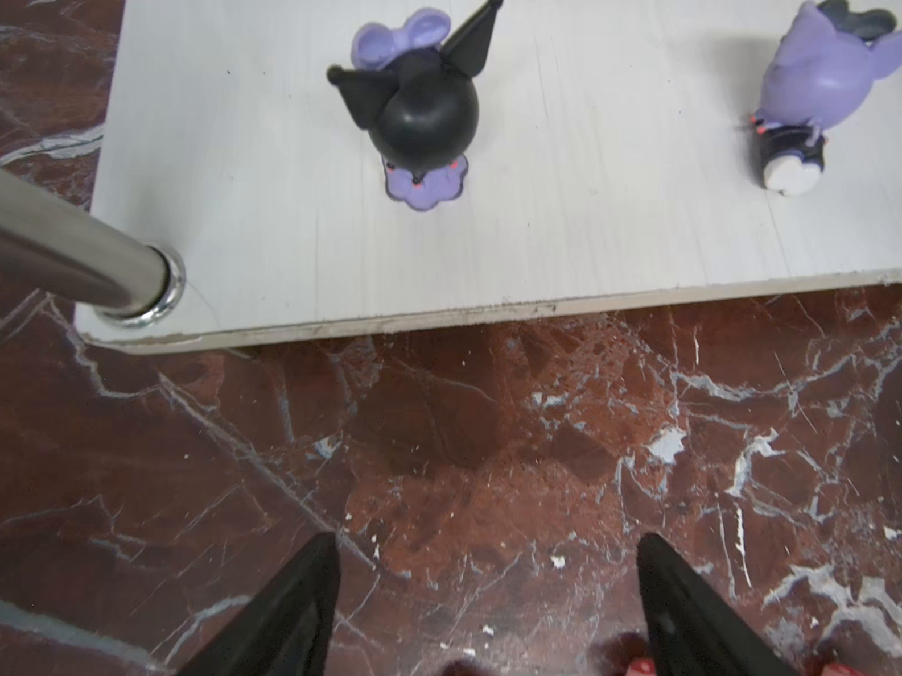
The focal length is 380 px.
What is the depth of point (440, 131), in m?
0.115
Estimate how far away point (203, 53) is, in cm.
16.3
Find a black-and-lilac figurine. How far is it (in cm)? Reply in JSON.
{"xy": [409, 93], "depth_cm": 10.9}
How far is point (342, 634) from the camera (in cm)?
17.0
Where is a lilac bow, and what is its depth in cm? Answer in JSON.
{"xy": [378, 44], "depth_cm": 10.7}
